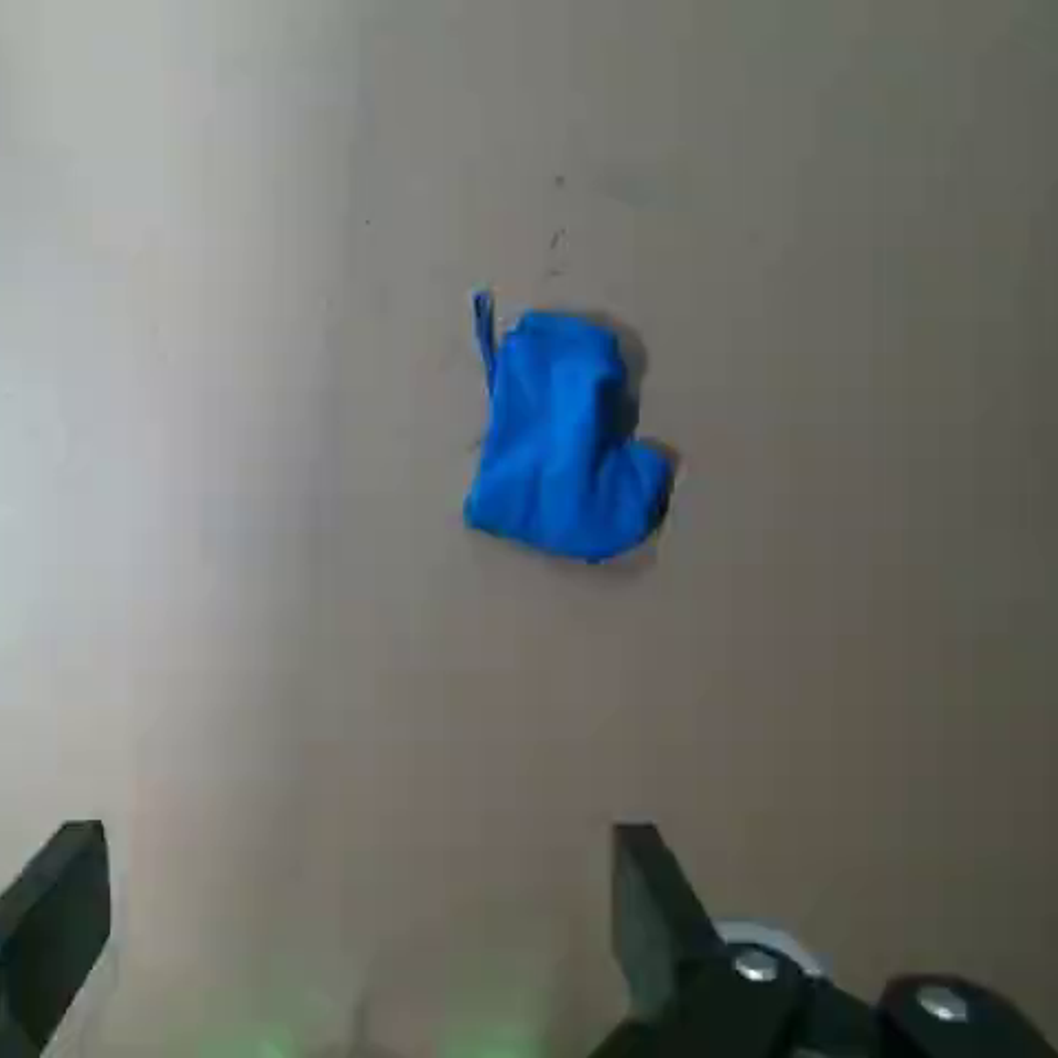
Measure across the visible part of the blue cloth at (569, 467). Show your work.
True span ≈ 15.1 cm
Edge pixels: (565, 553), (576, 317)
Span in pixels = √((576 − 565)² + (553 − 317)²) = 236 px
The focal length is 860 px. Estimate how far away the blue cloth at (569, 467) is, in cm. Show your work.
Distance from the camera = focal length × true span / span in pixels = 860 × 15.1 / 236 = 55.0 cm
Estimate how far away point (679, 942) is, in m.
0.105
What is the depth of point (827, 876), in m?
0.622
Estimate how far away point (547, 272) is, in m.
0.547
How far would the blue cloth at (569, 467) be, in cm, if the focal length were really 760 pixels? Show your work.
Distance from the camera = focal length × true span / span in pixels = 760 × 15.1 / 236 = 48.6 cm
